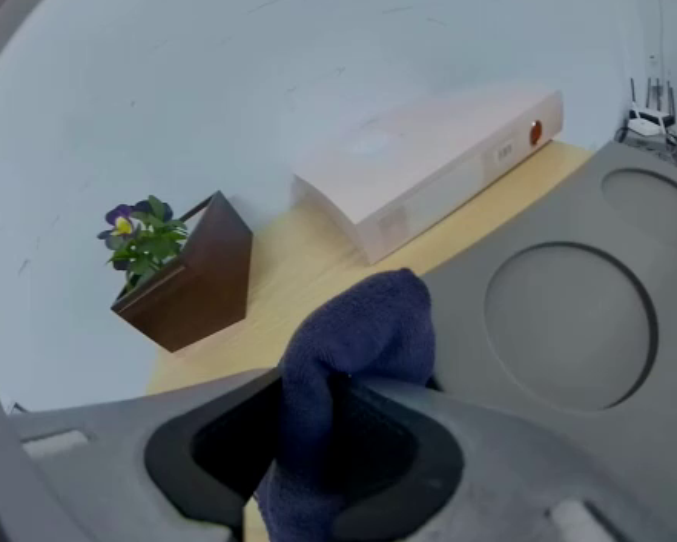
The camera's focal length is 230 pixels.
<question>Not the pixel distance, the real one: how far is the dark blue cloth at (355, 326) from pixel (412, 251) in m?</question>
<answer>0.127 meters</answer>
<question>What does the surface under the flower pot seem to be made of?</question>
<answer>Light-coloured wood</answer>
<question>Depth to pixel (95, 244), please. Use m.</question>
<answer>0.291 meters</answer>
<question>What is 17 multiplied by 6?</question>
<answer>17 multiplied by 6 is 102.</answer>
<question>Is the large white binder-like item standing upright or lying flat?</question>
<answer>It is lying flat.</answer>
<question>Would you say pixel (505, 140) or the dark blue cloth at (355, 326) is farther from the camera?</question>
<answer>pixel (505, 140)</answer>
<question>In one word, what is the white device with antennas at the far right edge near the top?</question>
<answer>Router</answer>
